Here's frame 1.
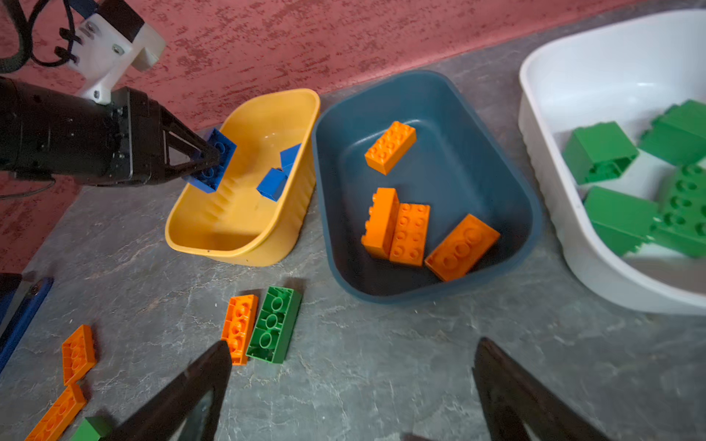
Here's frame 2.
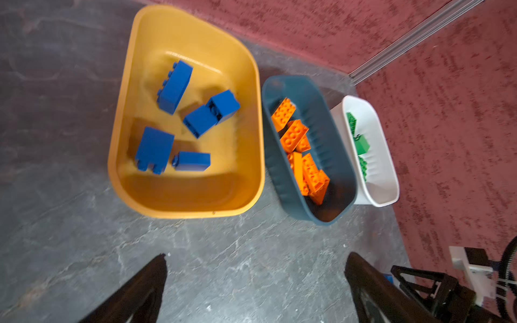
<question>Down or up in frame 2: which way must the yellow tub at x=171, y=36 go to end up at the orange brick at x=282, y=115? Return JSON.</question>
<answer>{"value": "down"}</answer>
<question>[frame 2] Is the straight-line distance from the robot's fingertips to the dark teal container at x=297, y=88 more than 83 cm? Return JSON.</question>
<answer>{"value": false}</answer>
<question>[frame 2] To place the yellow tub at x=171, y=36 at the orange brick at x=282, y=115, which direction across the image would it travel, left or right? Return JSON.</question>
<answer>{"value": "right"}</answer>
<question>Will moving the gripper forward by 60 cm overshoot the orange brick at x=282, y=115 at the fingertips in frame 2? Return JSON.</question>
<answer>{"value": true}</answer>
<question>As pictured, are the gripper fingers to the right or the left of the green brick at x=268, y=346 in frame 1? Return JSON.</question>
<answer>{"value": "right"}</answer>
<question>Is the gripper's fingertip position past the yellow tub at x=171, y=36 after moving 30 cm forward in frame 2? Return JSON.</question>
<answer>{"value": true}</answer>
